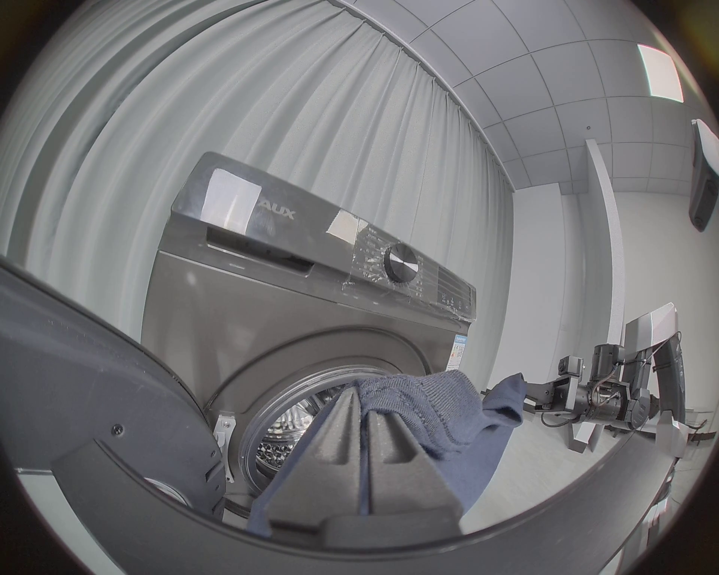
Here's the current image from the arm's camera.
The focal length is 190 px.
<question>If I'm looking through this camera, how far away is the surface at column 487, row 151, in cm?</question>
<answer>Somewhere near 184.8 centimeters.</answer>
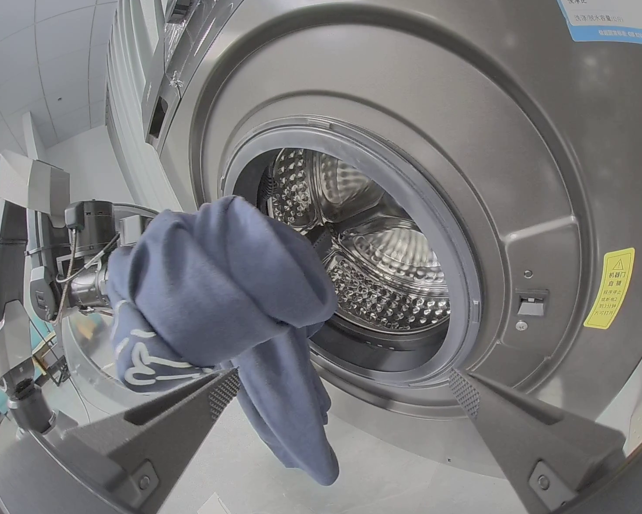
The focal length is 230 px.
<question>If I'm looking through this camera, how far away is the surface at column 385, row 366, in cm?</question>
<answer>Somewhere near 27.9 centimeters.</answer>
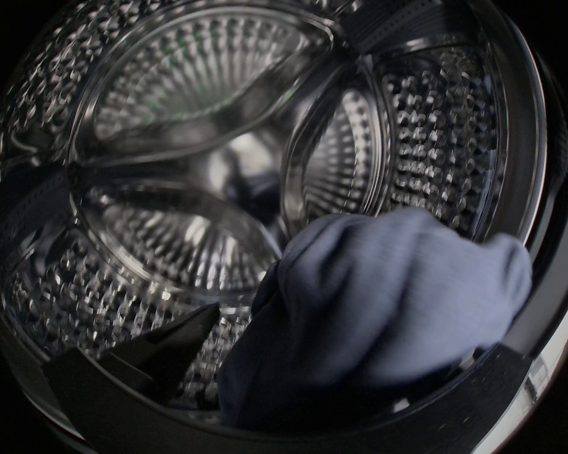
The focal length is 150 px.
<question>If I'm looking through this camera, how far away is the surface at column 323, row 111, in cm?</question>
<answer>Somewhere near 16.2 centimeters.</answer>
